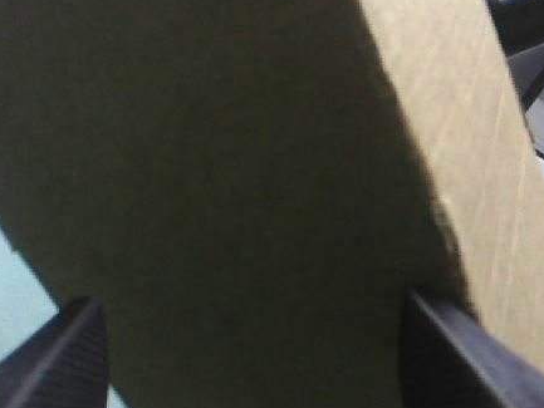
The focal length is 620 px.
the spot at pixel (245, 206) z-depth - 12.2 cm
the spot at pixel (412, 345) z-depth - 11.2 cm
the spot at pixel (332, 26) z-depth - 10.2 cm
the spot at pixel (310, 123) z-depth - 11.1 cm
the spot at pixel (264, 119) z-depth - 11.2 cm
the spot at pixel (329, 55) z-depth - 10.4 cm
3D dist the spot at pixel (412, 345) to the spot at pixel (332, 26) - 5.7 cm
